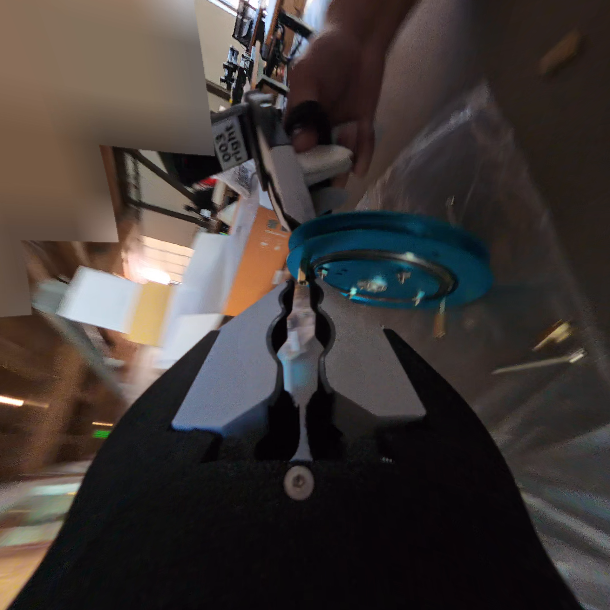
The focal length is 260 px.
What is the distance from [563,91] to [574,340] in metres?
0.140

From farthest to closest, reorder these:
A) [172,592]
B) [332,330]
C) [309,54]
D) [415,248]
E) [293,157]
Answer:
[309,54], [293,157], [415,248], [332,330], [172,592]

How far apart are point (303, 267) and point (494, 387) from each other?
13.0 centimetres

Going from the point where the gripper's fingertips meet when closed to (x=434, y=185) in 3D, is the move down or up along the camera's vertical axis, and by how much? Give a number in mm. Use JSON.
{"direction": "up", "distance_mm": 85}

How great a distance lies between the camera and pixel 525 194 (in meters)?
0.153

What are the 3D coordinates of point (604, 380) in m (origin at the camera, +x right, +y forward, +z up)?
(0.131, 0.112, -0.033)

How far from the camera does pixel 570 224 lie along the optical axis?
13.2cm

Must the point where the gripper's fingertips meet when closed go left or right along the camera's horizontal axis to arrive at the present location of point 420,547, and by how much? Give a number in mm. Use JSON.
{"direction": "right", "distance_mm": 19}

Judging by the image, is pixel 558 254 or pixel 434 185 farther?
pixel 434 185

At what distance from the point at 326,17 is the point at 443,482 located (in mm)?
319

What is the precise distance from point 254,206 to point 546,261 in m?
0.540

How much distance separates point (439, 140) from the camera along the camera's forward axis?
0.218 metres

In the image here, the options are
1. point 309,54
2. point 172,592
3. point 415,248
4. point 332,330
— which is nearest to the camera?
point 172,592

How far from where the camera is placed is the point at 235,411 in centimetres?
6.7

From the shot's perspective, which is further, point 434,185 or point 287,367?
point 287,367

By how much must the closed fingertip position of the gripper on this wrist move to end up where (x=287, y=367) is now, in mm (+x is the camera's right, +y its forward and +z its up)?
(-28, 248, -112)

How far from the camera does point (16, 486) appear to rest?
3.956m

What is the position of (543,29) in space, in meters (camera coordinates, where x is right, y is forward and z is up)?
(0.149, 0.160, 0.172)

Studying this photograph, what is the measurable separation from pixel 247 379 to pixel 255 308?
1.48 inches

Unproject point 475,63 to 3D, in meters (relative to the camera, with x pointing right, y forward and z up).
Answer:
(0.133, 0.200, 0.188)

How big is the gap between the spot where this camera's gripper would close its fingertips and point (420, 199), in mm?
147

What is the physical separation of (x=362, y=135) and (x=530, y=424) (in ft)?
0.762

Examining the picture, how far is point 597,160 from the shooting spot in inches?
5.00

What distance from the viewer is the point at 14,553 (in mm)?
1581

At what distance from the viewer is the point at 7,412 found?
4.357 meters

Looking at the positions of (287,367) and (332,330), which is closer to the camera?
(332,330)

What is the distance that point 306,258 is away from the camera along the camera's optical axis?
0.470ft
